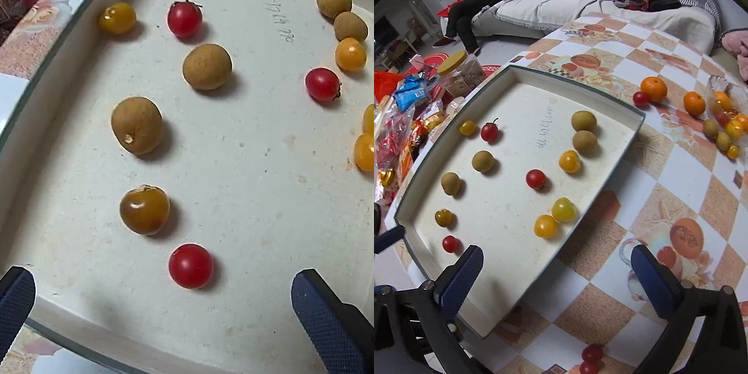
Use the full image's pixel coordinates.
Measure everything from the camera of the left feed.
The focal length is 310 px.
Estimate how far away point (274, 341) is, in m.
0.132
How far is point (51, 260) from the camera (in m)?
0.151
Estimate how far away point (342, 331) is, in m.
0.067
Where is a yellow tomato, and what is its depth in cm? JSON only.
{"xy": [372, 152], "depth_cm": 13.8}
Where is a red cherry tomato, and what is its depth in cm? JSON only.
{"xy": [190, 266], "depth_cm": 12.8}
